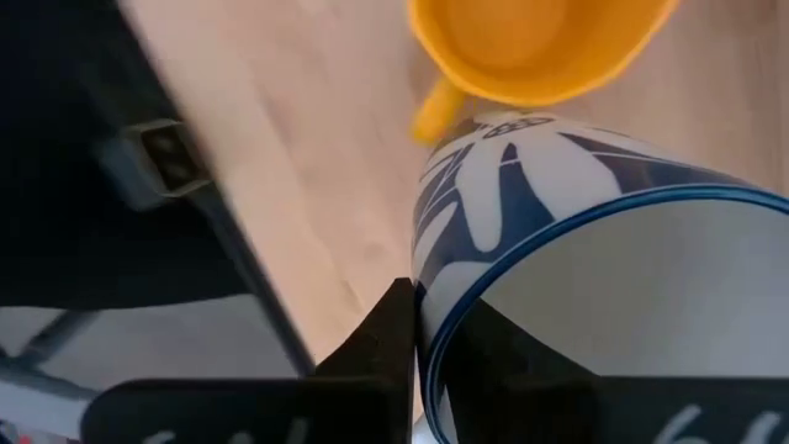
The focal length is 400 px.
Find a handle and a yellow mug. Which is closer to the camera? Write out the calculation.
Handle: pixel (441, 105), depth ≈ 15.8 cm
Yellow mug: pixel (524, 53), depth ≈ 21.6 cm
Comparison: 15.8 < 21.6
Answer: handle
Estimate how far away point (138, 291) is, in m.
0.319
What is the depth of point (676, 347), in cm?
11.6
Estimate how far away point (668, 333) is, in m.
0.116
